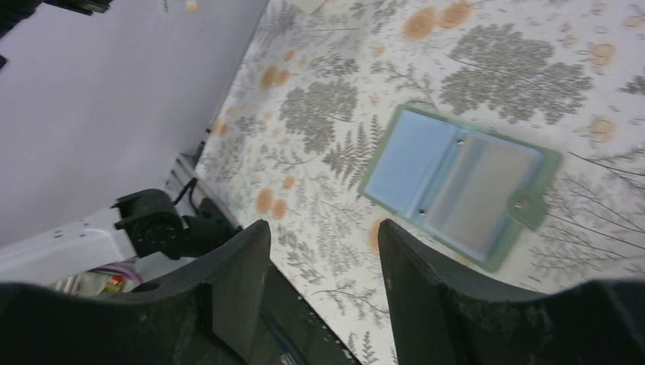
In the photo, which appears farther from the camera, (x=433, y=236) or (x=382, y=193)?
(x=382, y=193)

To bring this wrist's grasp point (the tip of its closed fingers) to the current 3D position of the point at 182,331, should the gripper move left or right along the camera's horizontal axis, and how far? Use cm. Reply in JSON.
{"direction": "left", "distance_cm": 2.6}

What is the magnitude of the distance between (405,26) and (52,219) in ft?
2.42

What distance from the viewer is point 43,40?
21.19 inches

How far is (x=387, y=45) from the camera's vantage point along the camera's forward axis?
388mm

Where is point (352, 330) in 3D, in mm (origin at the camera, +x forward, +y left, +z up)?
(328, -27, -144)

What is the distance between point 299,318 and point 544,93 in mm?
328

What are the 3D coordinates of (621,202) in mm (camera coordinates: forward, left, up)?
(213, -193, -11)

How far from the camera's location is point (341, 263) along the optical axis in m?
0.36

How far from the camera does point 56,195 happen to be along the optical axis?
0.64 m

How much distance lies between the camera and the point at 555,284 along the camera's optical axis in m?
0.23

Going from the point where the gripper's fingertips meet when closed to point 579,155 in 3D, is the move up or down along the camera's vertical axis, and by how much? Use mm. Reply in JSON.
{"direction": "up", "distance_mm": 40}

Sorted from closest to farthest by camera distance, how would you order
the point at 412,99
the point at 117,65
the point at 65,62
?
the point at 412,99 → the point at 65,62 → the point at 117,65

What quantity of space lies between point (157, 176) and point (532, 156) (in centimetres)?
73.2

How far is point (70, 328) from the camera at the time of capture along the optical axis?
39mm

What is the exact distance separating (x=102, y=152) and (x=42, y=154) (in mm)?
93

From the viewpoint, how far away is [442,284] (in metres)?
0.07

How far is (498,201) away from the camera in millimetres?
254

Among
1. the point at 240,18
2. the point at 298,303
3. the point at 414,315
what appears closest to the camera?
the point at 414,315

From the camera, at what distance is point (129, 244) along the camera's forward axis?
0.41m

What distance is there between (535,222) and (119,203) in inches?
18.33

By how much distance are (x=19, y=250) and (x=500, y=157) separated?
1.675ft

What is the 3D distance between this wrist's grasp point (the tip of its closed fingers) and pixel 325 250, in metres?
0.23

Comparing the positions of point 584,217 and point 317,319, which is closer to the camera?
point 584,217

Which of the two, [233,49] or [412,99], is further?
[233,49]

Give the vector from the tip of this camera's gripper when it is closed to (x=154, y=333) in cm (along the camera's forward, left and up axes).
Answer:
(-9.7, 2.7, -0.5)

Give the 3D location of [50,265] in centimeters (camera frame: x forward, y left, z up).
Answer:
(38.1, 32.2, -9.3)
